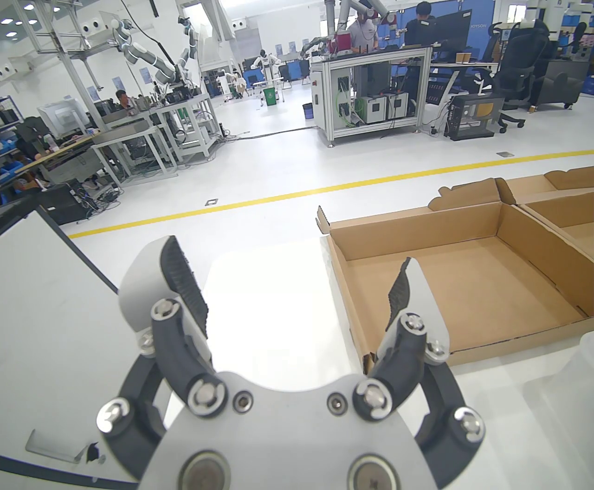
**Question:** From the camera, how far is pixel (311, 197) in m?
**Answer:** roughly 2.01 m

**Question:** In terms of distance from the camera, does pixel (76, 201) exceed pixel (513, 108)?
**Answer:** no

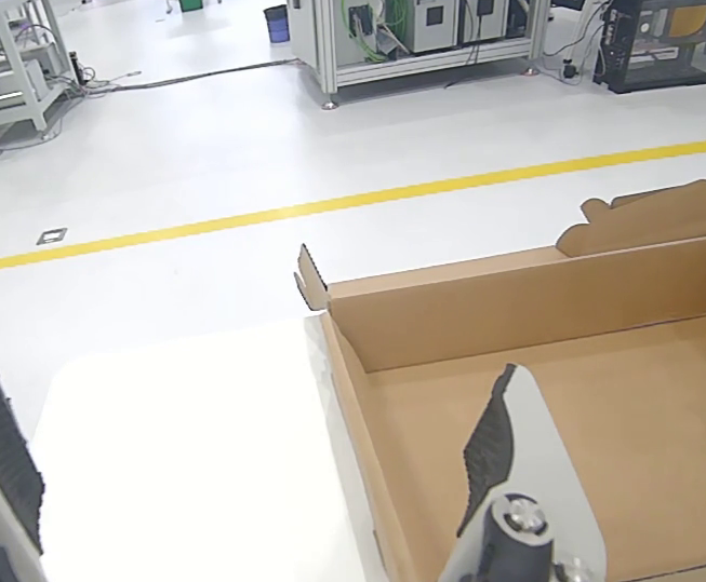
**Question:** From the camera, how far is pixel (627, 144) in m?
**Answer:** roughly 2.43 m

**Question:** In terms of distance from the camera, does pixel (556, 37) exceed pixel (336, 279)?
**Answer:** yes

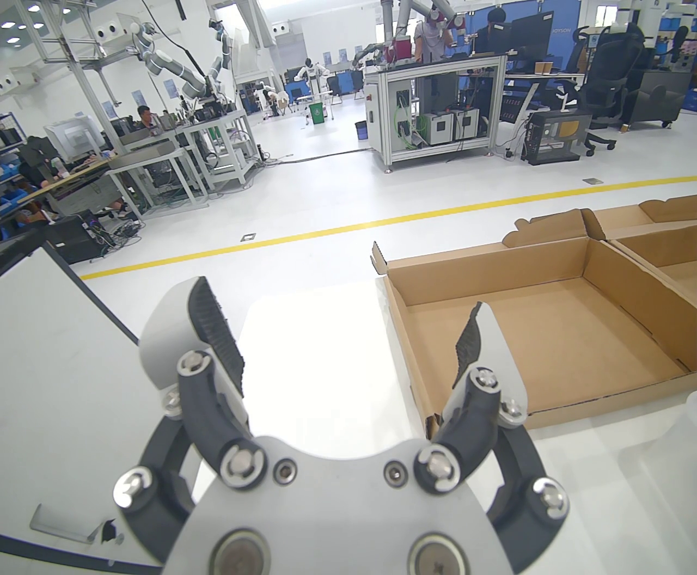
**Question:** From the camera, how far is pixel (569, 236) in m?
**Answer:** roughly 0.41 m

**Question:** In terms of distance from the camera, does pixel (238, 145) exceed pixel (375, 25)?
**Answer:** no

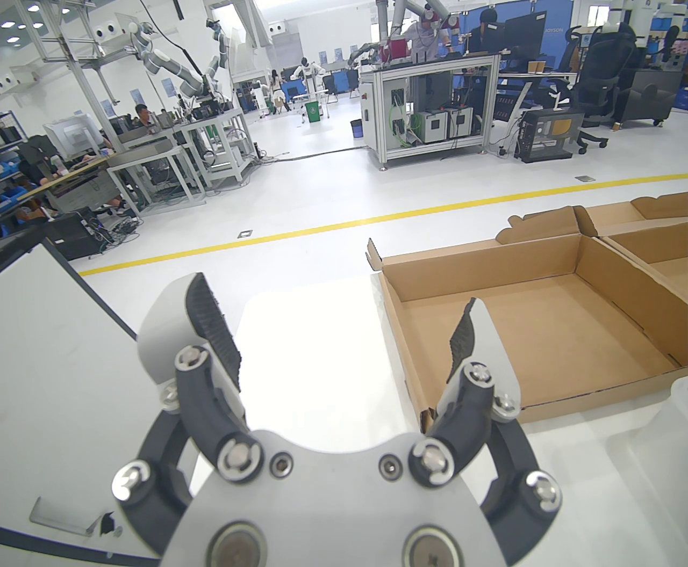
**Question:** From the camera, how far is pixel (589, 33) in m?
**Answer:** roughly 2.18 m

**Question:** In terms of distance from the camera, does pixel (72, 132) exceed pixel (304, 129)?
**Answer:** no

